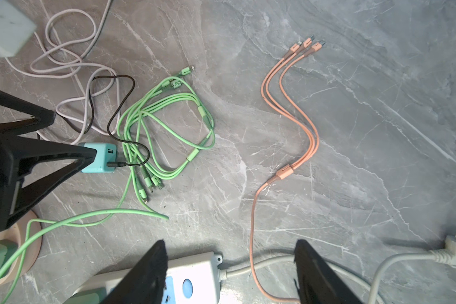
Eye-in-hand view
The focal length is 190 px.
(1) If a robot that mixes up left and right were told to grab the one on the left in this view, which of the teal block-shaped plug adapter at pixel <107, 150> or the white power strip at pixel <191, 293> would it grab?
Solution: The white power strip
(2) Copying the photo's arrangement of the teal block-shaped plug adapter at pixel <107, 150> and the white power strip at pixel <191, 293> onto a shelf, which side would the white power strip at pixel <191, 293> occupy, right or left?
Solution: Right
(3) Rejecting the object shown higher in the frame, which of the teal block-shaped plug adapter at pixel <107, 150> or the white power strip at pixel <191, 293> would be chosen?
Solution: The white power strip
